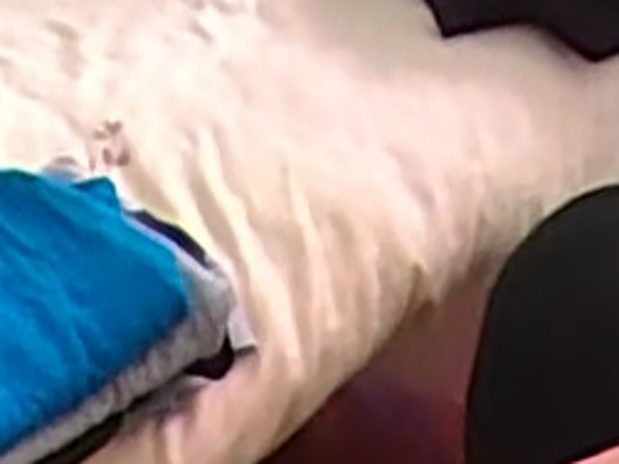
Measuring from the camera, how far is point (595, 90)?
2.711 ft

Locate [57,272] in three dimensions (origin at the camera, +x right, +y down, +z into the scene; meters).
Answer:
(-0.099, 0.016, 0.617)

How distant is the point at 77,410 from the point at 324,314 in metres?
0.146

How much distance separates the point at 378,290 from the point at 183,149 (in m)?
0.126

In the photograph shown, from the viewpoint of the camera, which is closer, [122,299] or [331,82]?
[122,299]

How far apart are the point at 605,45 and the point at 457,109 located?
11.4 centimetres

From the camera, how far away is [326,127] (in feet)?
2.554

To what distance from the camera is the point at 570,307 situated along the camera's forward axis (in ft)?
2.421

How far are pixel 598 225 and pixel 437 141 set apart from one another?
8.9 centimetres

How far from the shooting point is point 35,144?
0.796 meters

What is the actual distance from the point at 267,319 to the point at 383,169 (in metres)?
0.104

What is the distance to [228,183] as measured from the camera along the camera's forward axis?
0.759m

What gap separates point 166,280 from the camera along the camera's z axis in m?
0.609

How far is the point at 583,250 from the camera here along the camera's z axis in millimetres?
734

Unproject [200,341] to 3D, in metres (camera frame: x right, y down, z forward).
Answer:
(-0.044, 0.044, 0.628)

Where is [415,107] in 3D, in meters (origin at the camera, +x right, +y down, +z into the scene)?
(0.052, -0.061, 0.790)

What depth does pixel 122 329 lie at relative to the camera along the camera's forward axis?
598mm

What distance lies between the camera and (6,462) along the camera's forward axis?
574 mm

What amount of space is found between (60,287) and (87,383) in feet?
0.138
